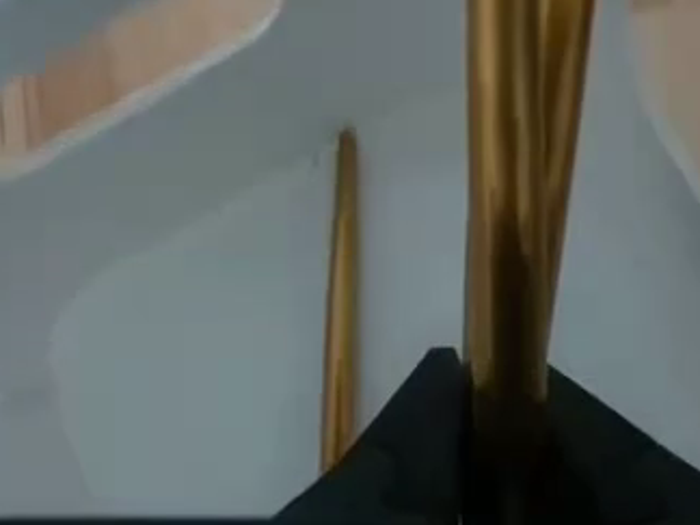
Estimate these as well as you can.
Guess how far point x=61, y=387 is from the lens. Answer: Roughly 6.5 inches from the viewpoint.
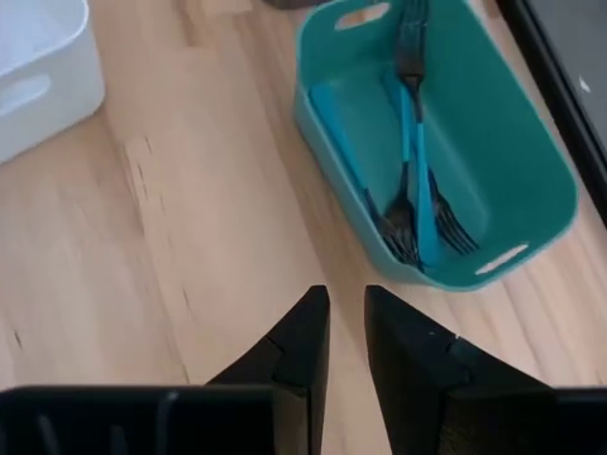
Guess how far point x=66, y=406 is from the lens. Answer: Roughly 1.4 inches from the viewpoint.
